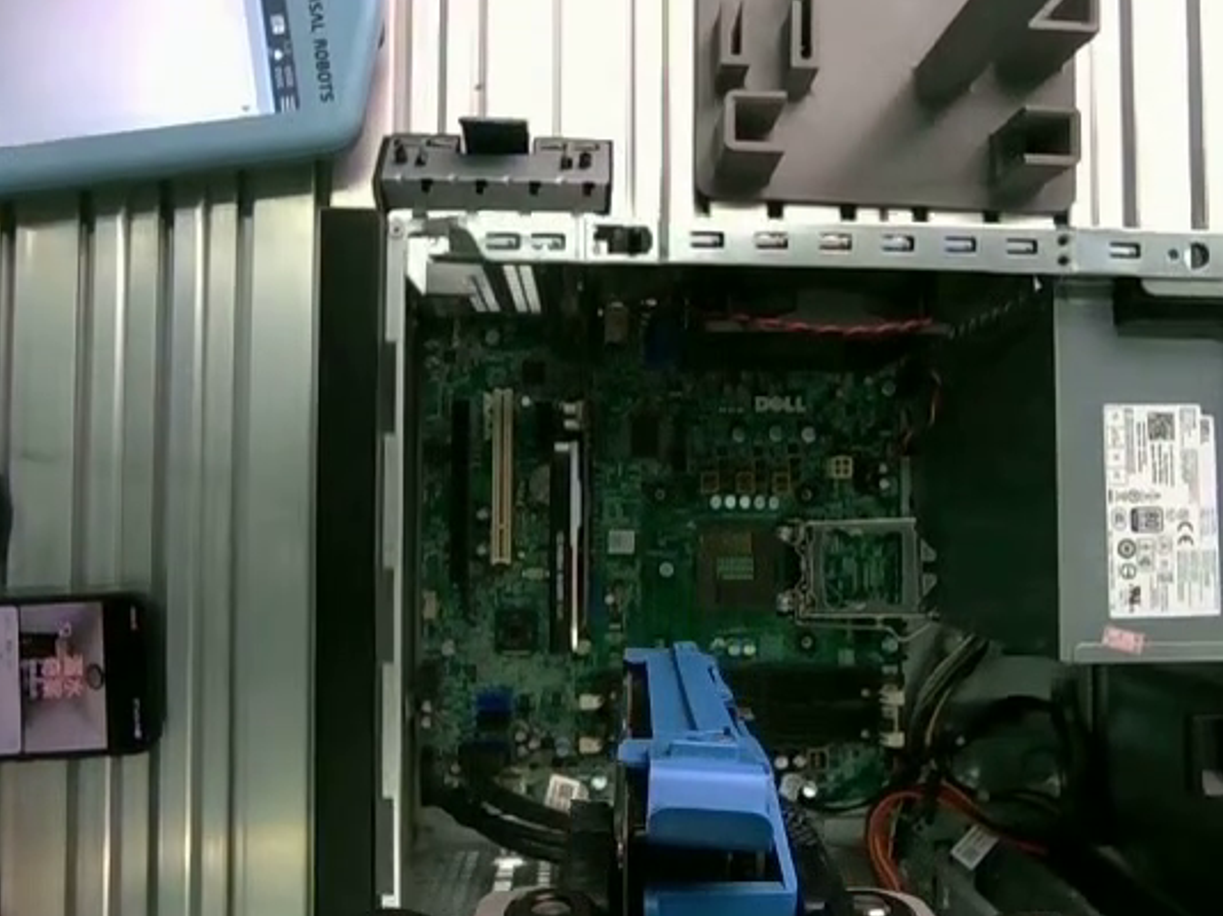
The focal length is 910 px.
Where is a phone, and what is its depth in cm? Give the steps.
Position in the image: (28, 676)
Opposite edges: (29, 600), (37, 756)
Span in pixels = sqrt((37 - 29)**2 + (756 - 600)**2) = 156 px
Physical span ~ 7.6 cm
Distance = focal length * physical span / span in pixels = 910 * 7.6 / 156 = 44.3 cm
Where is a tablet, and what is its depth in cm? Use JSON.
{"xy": [88, 51], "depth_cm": 43.5}
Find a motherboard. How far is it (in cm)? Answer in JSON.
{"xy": [644, 482], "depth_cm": 45.6}
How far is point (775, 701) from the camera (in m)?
0.45
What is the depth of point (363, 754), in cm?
29.3
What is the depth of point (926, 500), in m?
0.45
